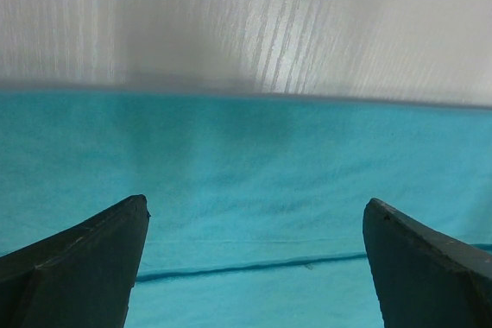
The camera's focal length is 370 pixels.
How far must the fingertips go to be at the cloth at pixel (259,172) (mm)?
~43 millimetres
